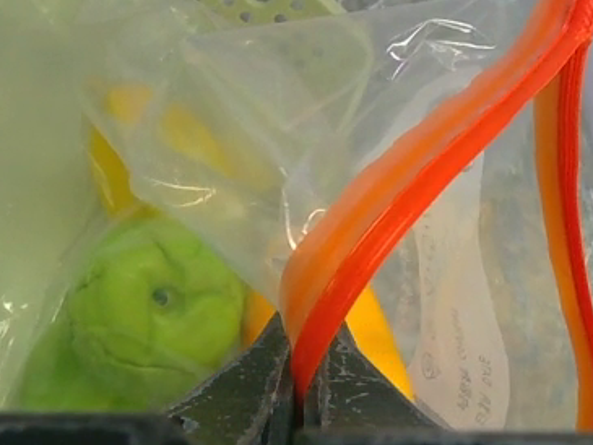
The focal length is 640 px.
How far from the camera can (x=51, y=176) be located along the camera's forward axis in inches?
12.83

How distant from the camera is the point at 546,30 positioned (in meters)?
0.119

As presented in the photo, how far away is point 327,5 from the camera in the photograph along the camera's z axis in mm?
365

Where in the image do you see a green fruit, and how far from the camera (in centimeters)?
(145, 314), 23.8 centimeters

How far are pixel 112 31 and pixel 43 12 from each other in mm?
36

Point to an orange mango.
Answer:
[382, 338]

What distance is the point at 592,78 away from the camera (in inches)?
31.05

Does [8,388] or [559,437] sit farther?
[8,388]

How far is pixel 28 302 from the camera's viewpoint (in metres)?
0.302

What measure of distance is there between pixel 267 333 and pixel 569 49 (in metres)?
0.077

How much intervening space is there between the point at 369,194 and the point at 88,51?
29.0 cm

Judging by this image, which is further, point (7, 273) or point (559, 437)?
point (7, 273)

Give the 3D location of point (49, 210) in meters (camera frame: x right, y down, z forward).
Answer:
(-0.121, -0.006, 0.321)

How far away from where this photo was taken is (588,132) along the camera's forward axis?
2.420 feet

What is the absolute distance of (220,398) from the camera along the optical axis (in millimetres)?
88

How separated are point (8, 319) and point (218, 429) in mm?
252

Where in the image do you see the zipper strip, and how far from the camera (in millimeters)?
(439,150), 108 millimeters

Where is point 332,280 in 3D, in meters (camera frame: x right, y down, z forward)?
(0.006, 0.009, 0.104)

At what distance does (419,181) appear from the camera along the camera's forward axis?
106mm
